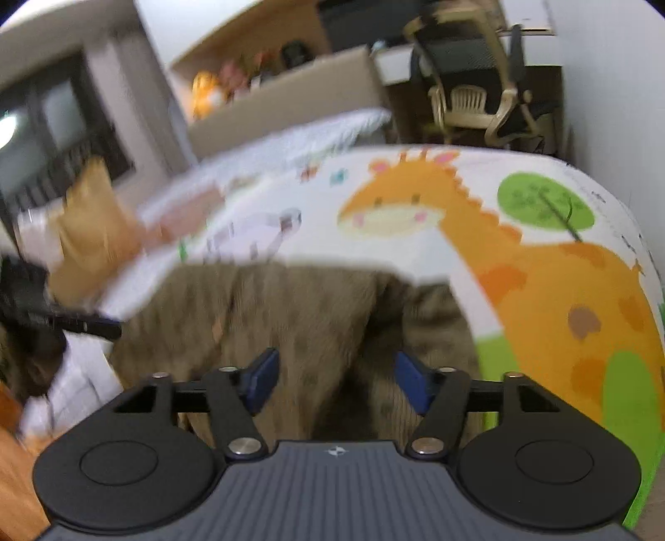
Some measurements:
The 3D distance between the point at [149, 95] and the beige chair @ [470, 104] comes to 281.9 centimeters.
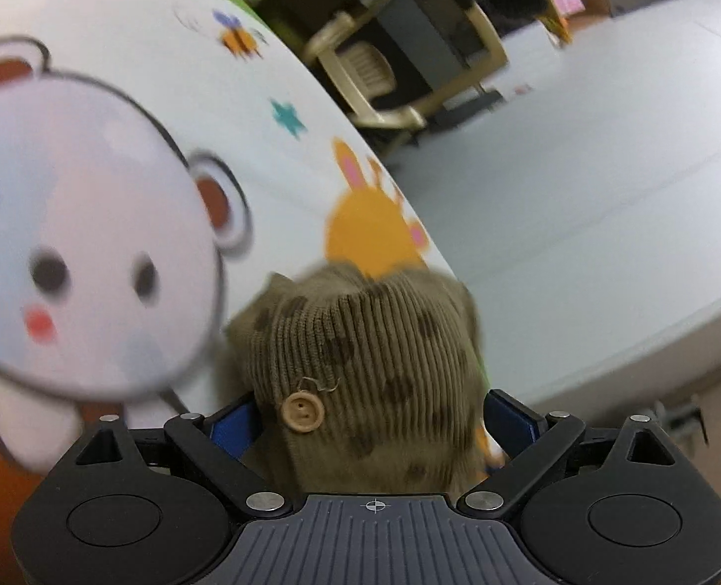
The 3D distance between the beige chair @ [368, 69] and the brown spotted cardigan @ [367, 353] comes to 115.3 centimeters.
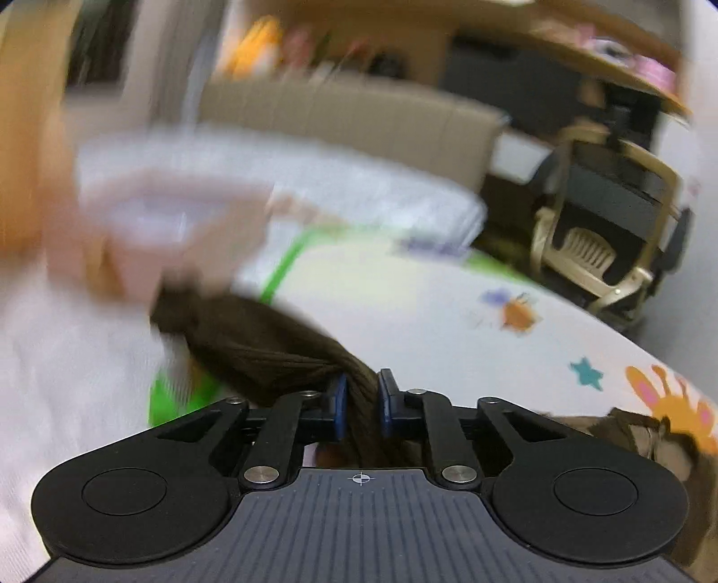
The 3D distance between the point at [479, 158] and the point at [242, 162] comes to 82.1 centimeters.
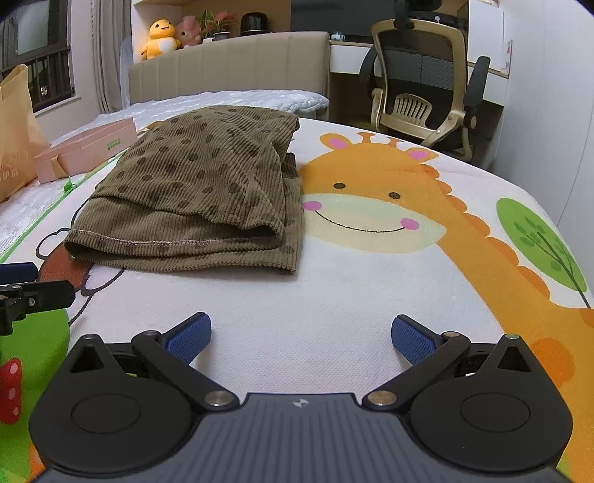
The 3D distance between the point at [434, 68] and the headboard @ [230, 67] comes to 106.2 centimeters.
